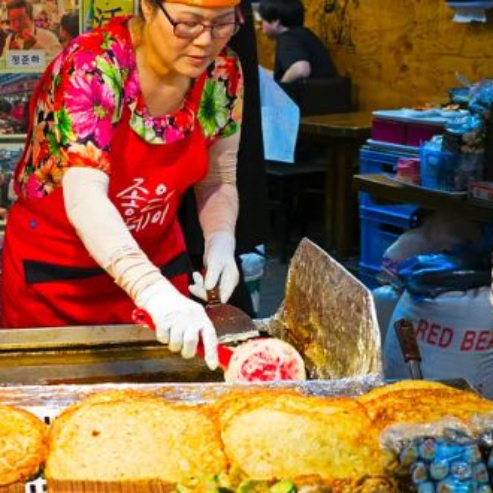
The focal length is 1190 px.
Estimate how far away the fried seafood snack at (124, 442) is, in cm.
228.1
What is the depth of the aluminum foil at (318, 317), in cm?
296.5
